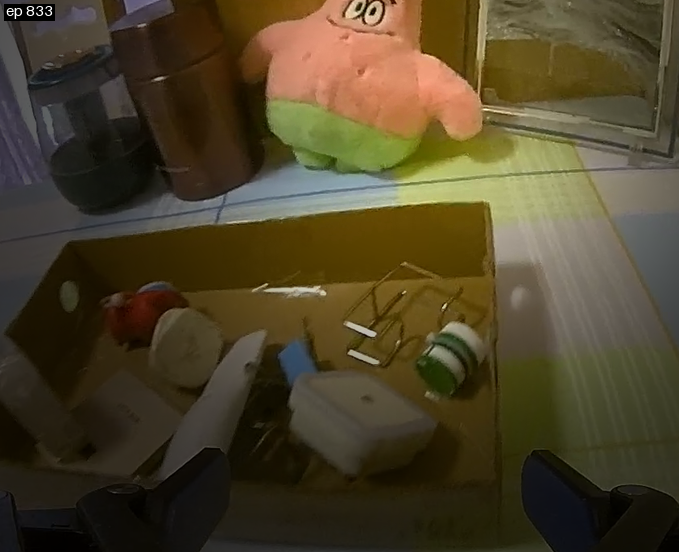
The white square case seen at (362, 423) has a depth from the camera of twenty-eight centimetres.
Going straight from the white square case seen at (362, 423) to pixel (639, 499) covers twenty centimetres.
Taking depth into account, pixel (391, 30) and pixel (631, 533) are fifty centimetres apart.
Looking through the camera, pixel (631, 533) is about seven centimetres away.
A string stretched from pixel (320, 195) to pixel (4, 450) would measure thirty-four centimetres.
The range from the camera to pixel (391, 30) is fifty-one centimetres.
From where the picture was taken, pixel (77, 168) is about fifty-eight centimetres away.
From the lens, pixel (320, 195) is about fifty-five centimetres away.
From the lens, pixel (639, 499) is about eight centimetres away.
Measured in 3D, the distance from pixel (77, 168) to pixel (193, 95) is fifteen centimetres.
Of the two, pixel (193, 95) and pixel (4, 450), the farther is pixel (193, 95).
